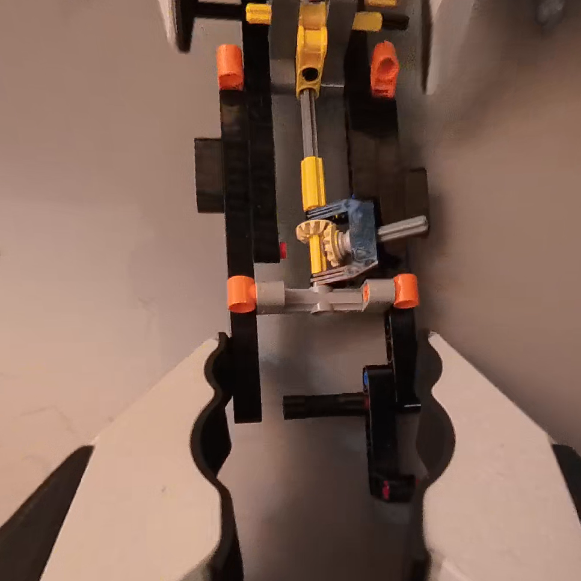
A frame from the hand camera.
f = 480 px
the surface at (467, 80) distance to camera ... 7.6 in.
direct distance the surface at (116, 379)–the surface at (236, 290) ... 2.6 in.
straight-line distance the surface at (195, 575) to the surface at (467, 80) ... 7.5 in.
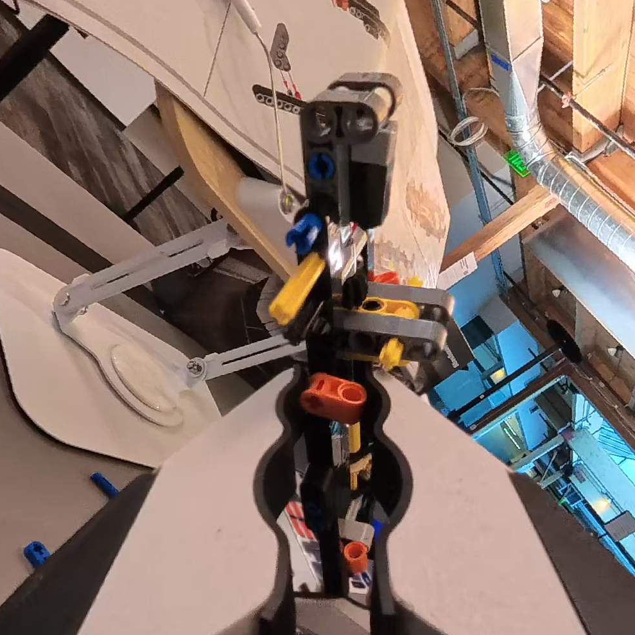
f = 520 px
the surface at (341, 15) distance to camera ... 12.4 in.
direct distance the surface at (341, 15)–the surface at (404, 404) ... 10.5 in.
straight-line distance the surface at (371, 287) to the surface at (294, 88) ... 7.1 in.
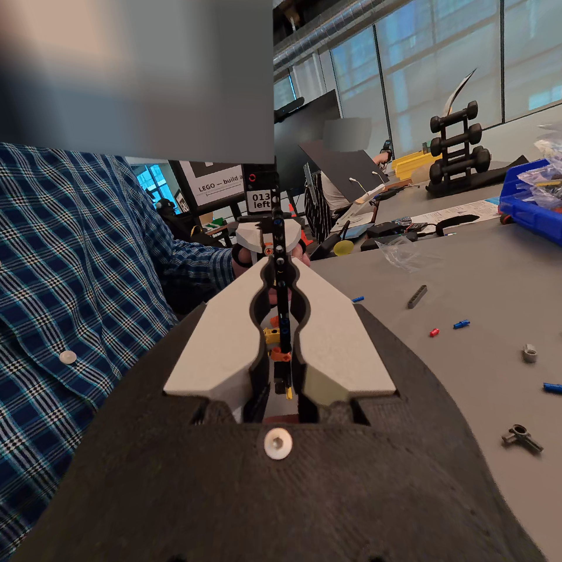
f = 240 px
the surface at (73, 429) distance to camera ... 7.1 in.
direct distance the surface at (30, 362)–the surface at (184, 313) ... 10.4 in.
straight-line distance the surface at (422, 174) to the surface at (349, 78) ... 157.0 in.
